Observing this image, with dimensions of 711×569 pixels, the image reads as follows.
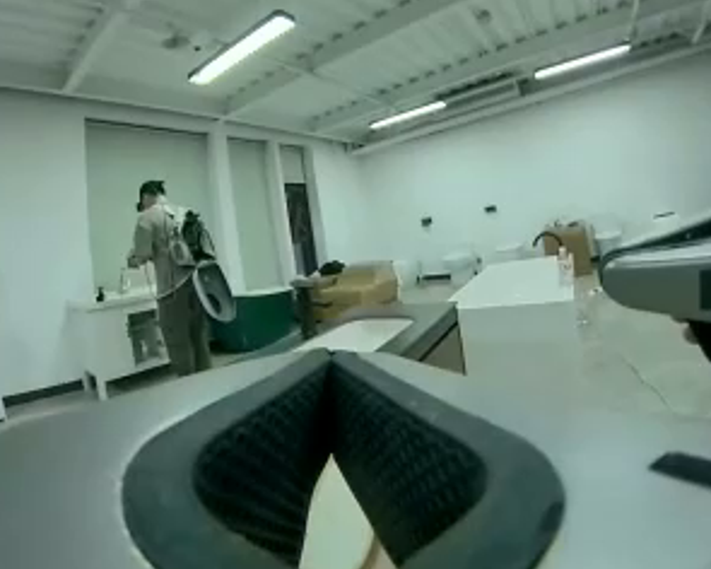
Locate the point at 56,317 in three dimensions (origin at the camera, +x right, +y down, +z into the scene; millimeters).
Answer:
(-2468, 421, 2582)

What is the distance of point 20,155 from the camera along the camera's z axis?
2199 millimetres

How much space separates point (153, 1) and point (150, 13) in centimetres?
12.6

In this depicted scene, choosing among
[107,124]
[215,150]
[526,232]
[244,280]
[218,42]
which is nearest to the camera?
[218,42]

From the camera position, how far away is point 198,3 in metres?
1.885

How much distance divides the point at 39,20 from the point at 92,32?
1.338 ft

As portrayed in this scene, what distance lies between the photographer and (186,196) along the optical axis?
3724 millimetres

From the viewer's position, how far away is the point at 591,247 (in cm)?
457.0

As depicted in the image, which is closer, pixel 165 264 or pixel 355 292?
pixel 165 264

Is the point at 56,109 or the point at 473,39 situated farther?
the point at 473,39

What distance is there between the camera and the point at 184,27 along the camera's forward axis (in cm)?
209.8

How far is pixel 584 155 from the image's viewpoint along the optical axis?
172.76 inches

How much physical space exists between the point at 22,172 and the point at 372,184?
4594 millimetres

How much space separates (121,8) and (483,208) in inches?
196.77

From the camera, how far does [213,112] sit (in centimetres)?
358.7

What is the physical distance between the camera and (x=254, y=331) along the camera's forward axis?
3.747 meters

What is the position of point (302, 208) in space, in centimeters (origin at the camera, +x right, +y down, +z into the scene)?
(-73.5, -104.0, 496.1)

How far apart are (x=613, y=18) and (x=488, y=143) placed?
7.986 feet

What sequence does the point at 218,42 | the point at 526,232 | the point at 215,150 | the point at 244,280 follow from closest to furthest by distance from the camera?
the point at 218,42 < the point at 215,150 < the point at 244,280 < the point at 526,232

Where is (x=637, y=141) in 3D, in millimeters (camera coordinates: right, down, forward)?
(3828, -1655, 3994)

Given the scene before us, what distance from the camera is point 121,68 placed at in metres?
2.498

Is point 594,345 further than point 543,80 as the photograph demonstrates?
No

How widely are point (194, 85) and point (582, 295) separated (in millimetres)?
4648
